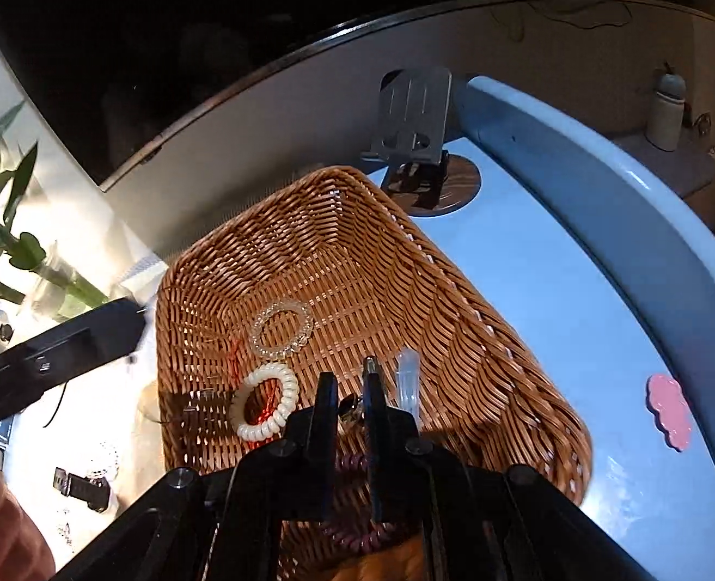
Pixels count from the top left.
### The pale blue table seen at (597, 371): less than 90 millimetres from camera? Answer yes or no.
No.

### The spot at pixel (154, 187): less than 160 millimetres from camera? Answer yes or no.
No.

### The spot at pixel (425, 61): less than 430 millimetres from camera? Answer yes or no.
Yes.

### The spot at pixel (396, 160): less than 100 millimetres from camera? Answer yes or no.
No.

